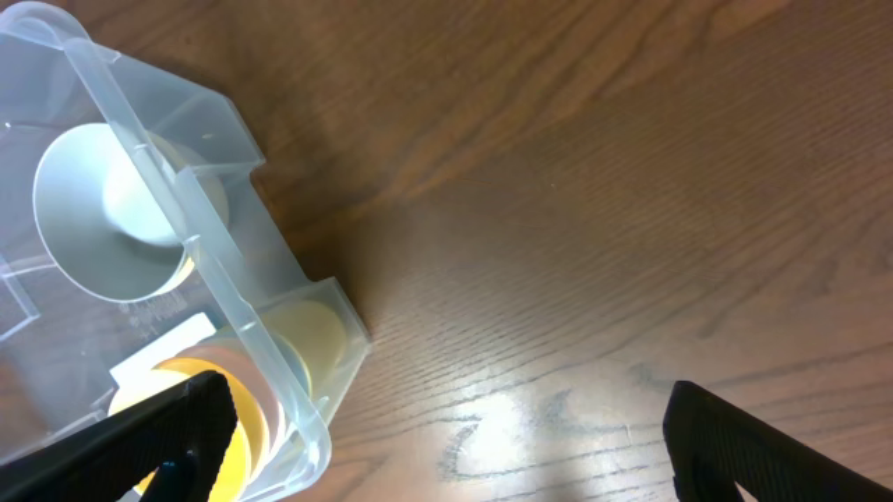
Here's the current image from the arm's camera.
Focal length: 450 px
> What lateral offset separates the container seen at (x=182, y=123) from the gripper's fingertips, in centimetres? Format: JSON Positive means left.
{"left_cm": 17.9}
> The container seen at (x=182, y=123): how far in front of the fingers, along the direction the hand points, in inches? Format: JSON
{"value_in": 9.5}
